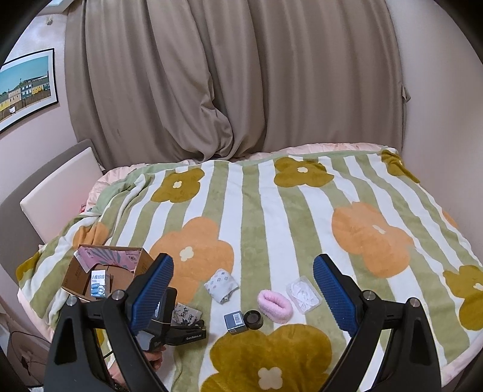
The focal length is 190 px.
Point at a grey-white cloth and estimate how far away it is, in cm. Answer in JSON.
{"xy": [222, 283], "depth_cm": 38.3}
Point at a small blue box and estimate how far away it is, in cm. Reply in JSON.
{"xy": [234, 320], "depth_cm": 31.7}
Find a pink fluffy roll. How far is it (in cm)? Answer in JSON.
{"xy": [274, 305], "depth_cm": 31.5}
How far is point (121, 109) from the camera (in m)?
0.889
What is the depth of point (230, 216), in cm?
60.2
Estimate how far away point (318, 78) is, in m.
0.755
